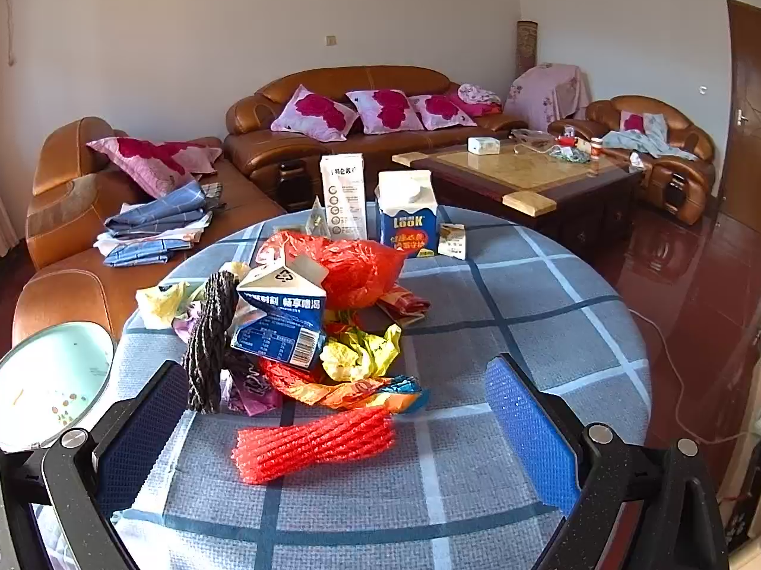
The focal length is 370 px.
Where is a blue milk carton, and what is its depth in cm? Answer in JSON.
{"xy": [281, 318], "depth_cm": 28.4}
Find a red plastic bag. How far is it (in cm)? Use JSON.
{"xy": [355, 266], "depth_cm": 31.5}
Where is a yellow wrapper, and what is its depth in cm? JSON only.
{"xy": [361, 352], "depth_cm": 28.2}
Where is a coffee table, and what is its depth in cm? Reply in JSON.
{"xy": [522, 177], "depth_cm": 126.2}
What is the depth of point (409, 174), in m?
0.457
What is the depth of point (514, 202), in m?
1.071
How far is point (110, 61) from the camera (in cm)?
198.7
